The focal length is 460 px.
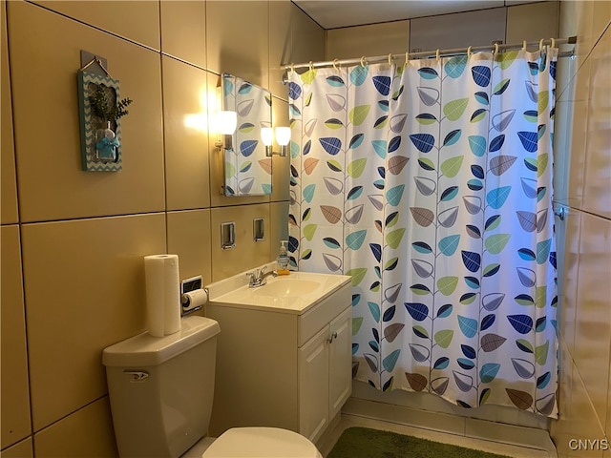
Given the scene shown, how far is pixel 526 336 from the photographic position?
2309 millimetres

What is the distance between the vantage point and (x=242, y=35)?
220cm

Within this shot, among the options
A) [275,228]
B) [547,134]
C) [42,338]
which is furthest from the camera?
[275,228]

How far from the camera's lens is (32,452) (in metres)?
1.26

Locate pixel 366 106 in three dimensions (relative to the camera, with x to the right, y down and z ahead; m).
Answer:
(0.33, -0.66, 2.47)

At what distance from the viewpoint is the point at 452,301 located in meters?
2.40

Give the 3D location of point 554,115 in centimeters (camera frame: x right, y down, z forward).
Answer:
(121, -55, 222)

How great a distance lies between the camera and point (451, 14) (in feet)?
9.23

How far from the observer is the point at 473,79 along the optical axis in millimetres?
2270

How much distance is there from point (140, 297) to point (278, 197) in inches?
45.1

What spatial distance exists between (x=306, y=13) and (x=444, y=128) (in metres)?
1.19

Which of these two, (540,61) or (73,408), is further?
(540,61)

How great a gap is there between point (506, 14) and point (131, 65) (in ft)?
7.32

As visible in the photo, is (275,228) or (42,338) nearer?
(42,338)

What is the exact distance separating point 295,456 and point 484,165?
63.4 inches

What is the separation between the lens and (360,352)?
262 cm

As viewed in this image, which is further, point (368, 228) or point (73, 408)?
point (368, 228)

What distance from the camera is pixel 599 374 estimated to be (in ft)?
4.31

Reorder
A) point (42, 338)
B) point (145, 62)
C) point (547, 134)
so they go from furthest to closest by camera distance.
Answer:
point (547, 134), point (145, 62), point (42, 338)

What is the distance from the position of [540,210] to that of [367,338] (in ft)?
3.70

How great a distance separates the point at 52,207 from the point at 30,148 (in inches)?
6.8

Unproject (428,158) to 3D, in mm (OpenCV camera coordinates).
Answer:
(636, -364, 2377)

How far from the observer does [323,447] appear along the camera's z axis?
7.82 ft
